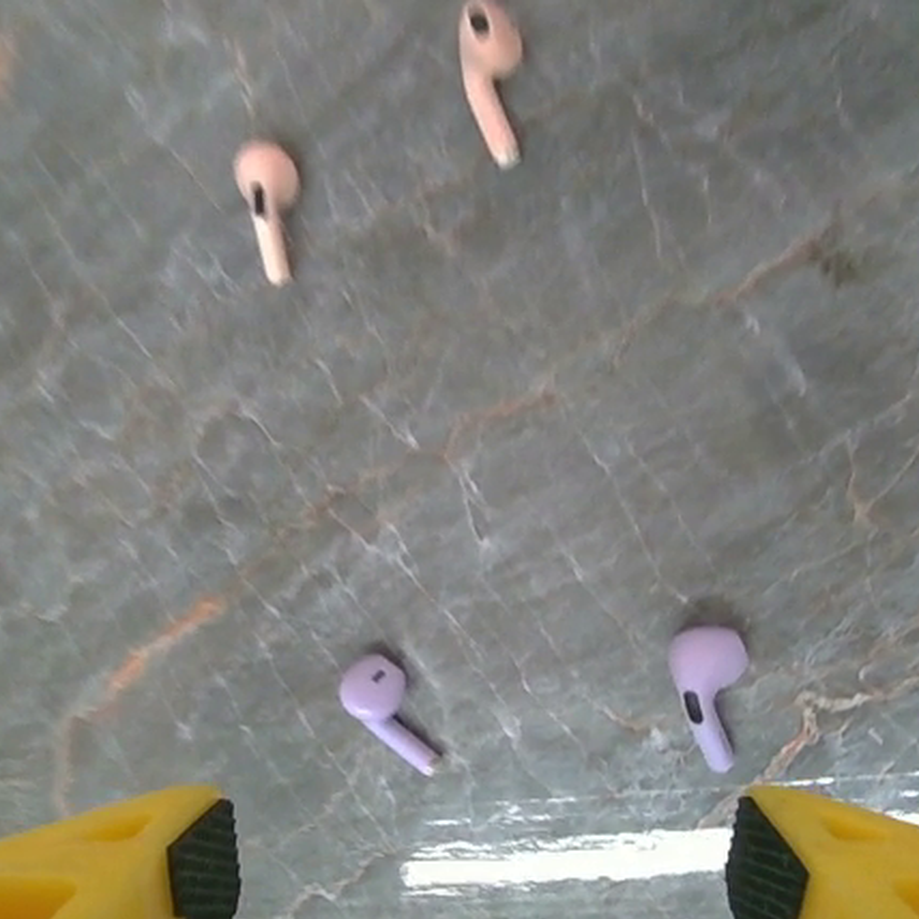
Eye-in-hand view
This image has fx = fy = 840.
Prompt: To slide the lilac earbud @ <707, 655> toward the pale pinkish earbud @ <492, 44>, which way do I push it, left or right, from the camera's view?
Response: left

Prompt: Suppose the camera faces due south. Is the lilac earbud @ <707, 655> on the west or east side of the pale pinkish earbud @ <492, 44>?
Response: west

